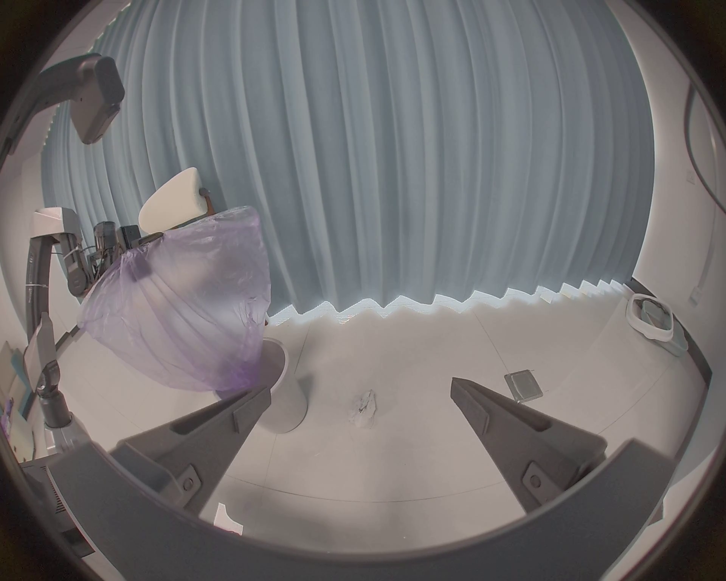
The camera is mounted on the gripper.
1. Which of the spot at pixel (508, 293) and the spot at pixel (345, 461) is the camera farther from?
The spot at pixel (508, 293)
2. 50 inches — is the spot at pixel (354, 353) closer than that to the camera?
Yes
3. hey which is further back, the spot at pixel (402, 138) or the spot at pixel (489, 292)
The spot at pixel (489, 292)
4. What is the depth value of the spot at pixel (375, 444)?
18.4 inches
